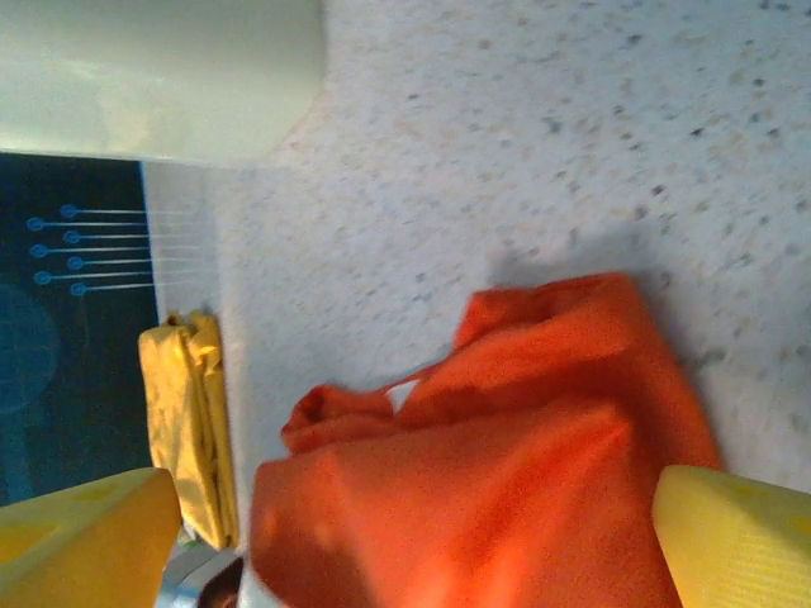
With 40 centimeters more along my pointing direction, would I still be short of the mustard yellow t-shirt near x=191, y=419? Write 1 for yes and 0 for no. -> 0
With 8 centimeters more along my pointing direction, would I still be short of the beige utensil holder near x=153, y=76? Write 1 for yes and 0 for no. -> 1
With 1.5 centimeters more along my pointing direction, would I still be short of the orange t-shirt near x=507, y=457? Write 1 for yes and 0 for no. -> 1
Is the gripper pointing at the orange t-shirt near x=507, y=457 tightly enough, meaning within 2 centimeters? Write 1 for yes and 0 for no. -> 0
Is the mustard yellow t-shirt near x=191, y=419 right of the gripper or left of it? -> To bring the tool in line with the mustard yellow t-shirt near x=191, y=419, nudge it left.
In end-effector terms, how much left/right and up/down until the tool tip points at the beige utensil holder? Report lengths in centimetres. -> Lining up the fingers on the beige utensil holder means moving them 10.9 centimeters left and 6.9 centimeters up.
